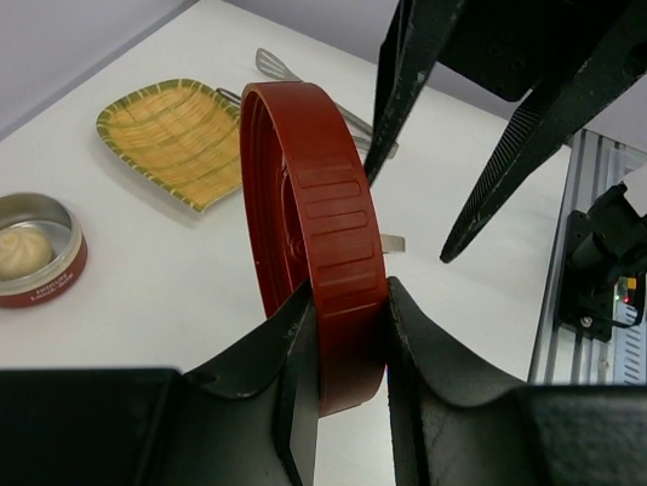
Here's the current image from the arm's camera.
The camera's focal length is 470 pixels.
**Which is farther from the spot the photo was taken from, the spot at <539, 466> or the spot at <502, 165>?**
the spot at <502, 165>

**quick check: the spot at <307, 149> or the spot at <378, 138> closer to cam?**
the spot at <307, 149>

**what depth is the spot at <139, 462> at**
31 mm

**Tell me how far into the scene the spot at <568, 135> sits, measured from the camera.**
139 mm

**How far is the spot at <207, 203> from me, looking through this camera?**
564 mm

**How far do you reckon the spot at <207, 203> is from the spot at <378, 138>?**
440 mm

